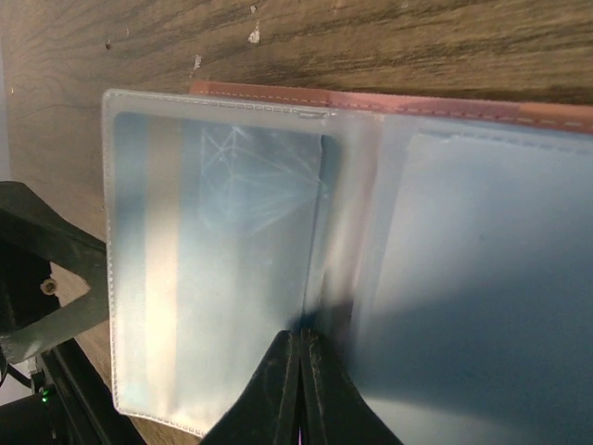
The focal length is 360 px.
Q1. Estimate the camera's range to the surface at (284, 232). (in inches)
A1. 3.6 in

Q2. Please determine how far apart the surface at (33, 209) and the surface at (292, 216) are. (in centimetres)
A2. 9.0 cm

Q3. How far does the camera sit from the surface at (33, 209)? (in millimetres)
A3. 118 mm

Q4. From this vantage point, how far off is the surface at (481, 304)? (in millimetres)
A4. 66 mm

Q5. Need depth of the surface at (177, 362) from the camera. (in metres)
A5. 0.118 m

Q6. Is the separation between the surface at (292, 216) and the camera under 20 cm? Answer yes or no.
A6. Yes

